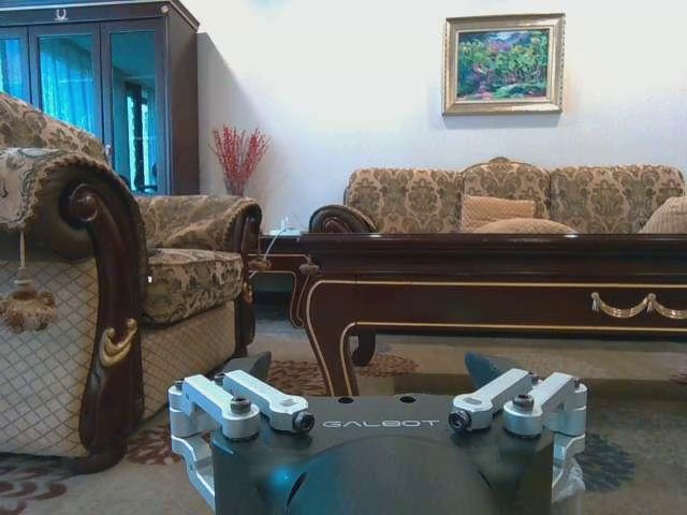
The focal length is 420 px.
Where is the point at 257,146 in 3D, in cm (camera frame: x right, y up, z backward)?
(-65.0, 85.9, -311.5)

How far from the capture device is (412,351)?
1886mm

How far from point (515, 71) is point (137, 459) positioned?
123.60 inches

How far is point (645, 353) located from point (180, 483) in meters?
1.913

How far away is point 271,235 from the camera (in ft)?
7.732

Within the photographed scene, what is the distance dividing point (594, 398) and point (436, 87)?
2.383 m

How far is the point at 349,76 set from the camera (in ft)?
10.090

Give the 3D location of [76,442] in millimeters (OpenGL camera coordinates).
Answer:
(-551, -368, -861)

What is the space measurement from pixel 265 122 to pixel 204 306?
223.5 centimetres

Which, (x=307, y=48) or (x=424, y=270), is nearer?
(x=424, y=270)

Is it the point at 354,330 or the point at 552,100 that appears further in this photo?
the point at 552,100

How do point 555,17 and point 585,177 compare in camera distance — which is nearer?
point 585,177

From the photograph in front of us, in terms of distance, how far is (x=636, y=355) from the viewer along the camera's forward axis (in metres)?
1.817

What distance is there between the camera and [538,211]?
2659mm

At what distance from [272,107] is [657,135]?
8.821 ft

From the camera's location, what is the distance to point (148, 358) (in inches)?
42.41

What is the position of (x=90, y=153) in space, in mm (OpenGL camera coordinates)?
(-1014, 435, -1674)

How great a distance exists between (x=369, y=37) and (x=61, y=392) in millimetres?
2993

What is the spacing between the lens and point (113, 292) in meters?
0.925

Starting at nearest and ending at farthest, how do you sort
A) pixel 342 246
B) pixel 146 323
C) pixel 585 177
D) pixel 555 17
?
pixel 342 246, pixel 146 323, pixel 585 177, pixel 555 17

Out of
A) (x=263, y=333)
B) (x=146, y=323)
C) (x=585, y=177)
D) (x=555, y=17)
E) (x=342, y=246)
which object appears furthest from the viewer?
(x=555, y=17)

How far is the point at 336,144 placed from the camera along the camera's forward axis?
3.106 meters

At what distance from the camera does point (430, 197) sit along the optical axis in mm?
2741
